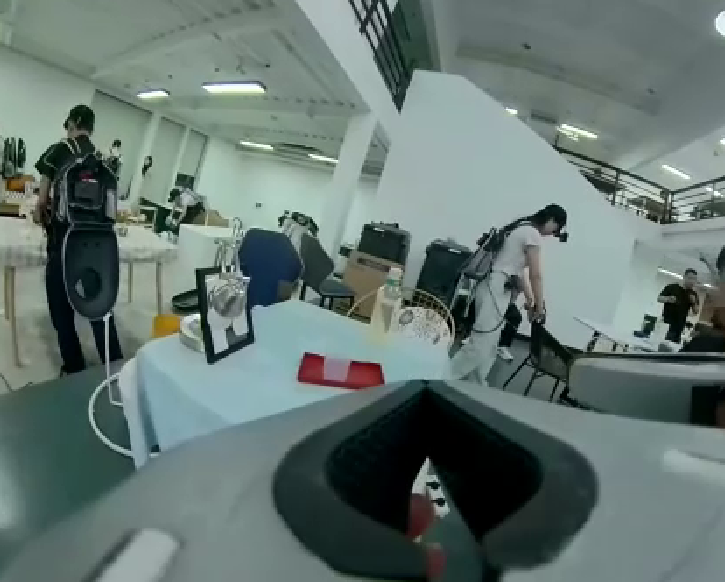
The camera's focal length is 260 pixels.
(1) Find the distance between the red tray @ column 338, row 369 and the camera. Reply in plain English.
Solution: Depth: 2.0 feet.
(2) Point column 487, row 127 is how far from the camera? Reply in plain English.
Solution: The camera is 9.5 feet from point column 487, row 127.
(3) What's the depth of point column 393, row 32 in this frame? Reply in plain English.
Solution: Around 8.2 feet.
(4) Please tell me whether point column 498, row 205 or point column 550, row 135 is farther from the camera. Reply in plain English.
Solution: point column 550, row 135
(5) Estimate how far from the lens point column 302, row 81 is. Reply in plain English.
Solution: Close to 9.1 feet.
(6) Is point column 277, row 148 nearer to the point the photo was taken from than point column 577, row 419?
Solution: no
